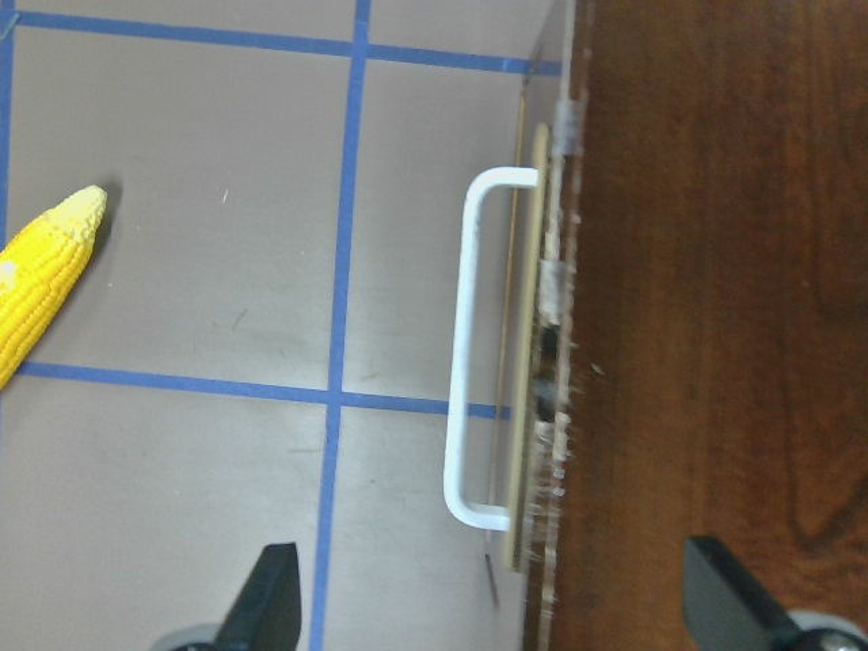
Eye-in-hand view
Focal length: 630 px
How far apart are the fingertips and the white handle?
(A) 5 inches
(B) 8 inches
(C) 12 inches
(D) 18 inches
-> (A)
